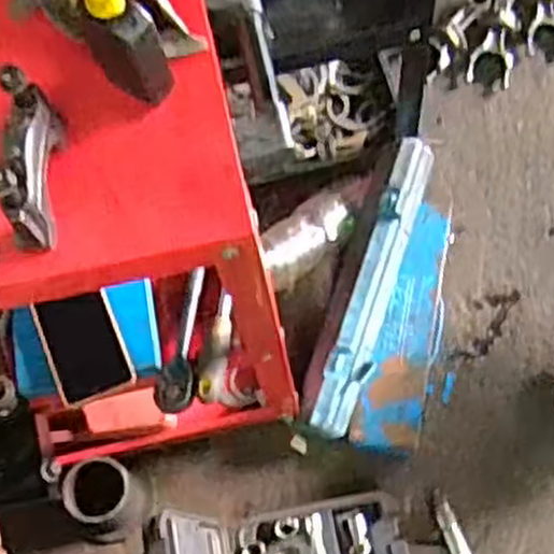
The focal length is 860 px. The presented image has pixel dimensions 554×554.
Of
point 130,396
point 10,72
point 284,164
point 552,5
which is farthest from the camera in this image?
point 552,5

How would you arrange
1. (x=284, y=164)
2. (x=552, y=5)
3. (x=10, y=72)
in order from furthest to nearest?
1. (x=552, y=5)
2. (x=284, y=164)
3. (x=10, y=72)

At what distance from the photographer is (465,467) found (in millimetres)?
1296

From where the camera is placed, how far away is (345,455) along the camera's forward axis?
1.333 metres

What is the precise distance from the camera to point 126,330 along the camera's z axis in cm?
98.1

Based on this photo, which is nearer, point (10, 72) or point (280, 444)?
point (10, 72)

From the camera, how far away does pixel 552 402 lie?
1.336m

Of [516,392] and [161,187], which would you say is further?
[516,392]

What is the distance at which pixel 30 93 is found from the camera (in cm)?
70.9

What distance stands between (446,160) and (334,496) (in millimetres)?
626

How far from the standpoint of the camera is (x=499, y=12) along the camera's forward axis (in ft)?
5.230

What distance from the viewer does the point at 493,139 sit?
1535mm

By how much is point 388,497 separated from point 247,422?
25.3 centimetres

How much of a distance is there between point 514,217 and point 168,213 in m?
0.903

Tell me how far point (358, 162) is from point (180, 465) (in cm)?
58.5

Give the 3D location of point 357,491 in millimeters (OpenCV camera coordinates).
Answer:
(125, 335, 1309)

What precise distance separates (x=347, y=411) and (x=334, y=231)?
0.291m

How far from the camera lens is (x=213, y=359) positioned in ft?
3.224

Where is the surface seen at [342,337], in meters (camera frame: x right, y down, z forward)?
(0.101, 0.093, 1.311)

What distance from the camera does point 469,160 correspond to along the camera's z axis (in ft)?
5.000

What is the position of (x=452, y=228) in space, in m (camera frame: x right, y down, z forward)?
(0.302, -0.083, 1.469)

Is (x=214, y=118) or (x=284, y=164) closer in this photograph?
(x=214, y=118)

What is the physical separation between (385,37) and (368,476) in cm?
65.4
